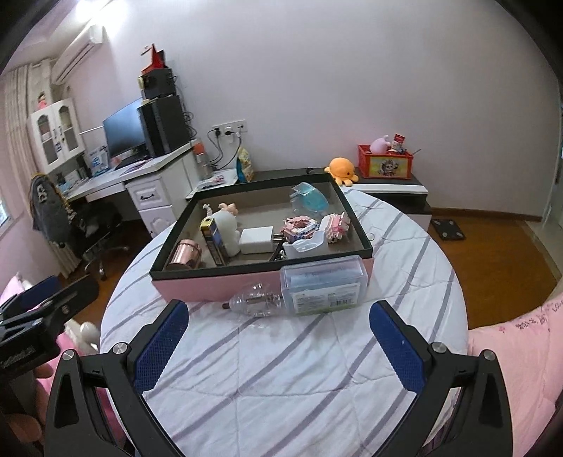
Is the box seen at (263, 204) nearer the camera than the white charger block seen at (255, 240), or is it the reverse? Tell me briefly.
That would be the white charger block.
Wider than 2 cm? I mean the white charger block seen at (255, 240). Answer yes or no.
yes
